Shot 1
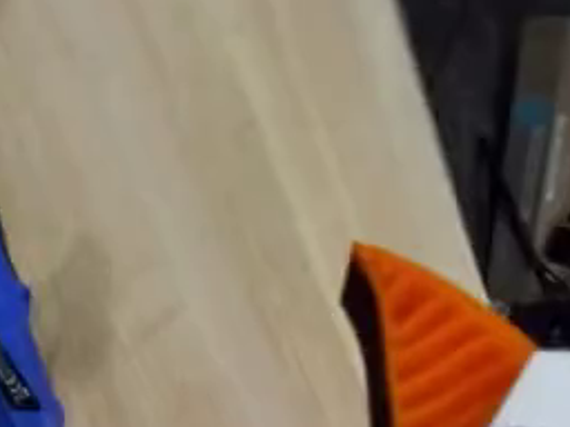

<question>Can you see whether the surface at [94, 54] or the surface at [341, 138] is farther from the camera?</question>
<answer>The surface at [341, 138].</answer>
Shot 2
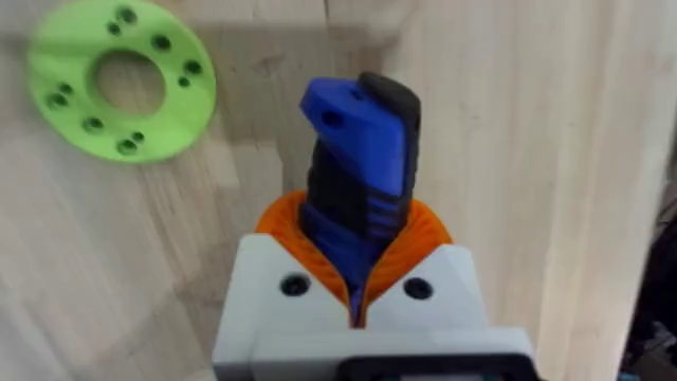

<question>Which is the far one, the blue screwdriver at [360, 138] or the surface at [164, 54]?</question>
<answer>The surface at [164, 54].</answer>
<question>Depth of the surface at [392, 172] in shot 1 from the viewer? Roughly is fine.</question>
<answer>57 centimeters.</answer>
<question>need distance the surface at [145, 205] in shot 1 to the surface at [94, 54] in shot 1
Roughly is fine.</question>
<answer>9 centimeters.</answer>
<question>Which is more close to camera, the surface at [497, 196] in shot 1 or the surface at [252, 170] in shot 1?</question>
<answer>The surface at [252, 170] in shot 1.</answer>
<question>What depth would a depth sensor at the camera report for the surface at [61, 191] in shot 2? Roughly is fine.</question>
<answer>23 centimeters.</answer>
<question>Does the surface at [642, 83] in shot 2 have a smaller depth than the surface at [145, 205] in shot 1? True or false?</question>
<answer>True.</answer>
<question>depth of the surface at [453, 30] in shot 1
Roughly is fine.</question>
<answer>213 centimeters.</answer>
